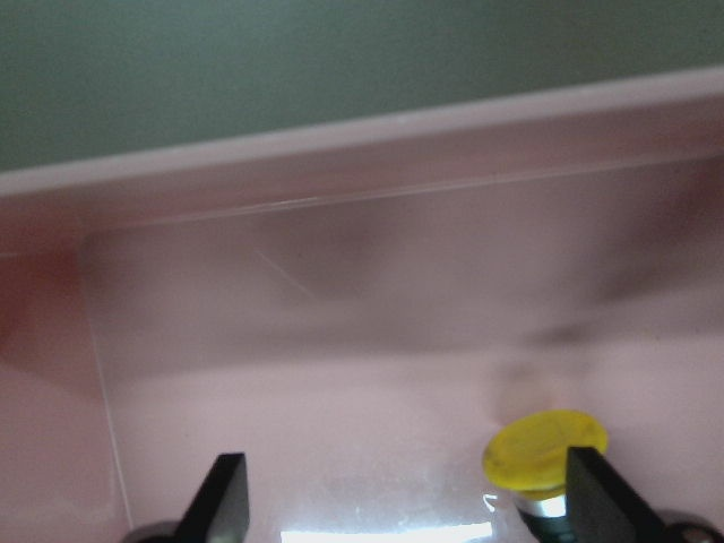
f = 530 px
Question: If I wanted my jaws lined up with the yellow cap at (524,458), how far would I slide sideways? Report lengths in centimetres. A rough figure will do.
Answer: 4 cm to the right

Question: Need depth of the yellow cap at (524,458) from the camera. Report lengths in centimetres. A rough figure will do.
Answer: approximately 16 cm

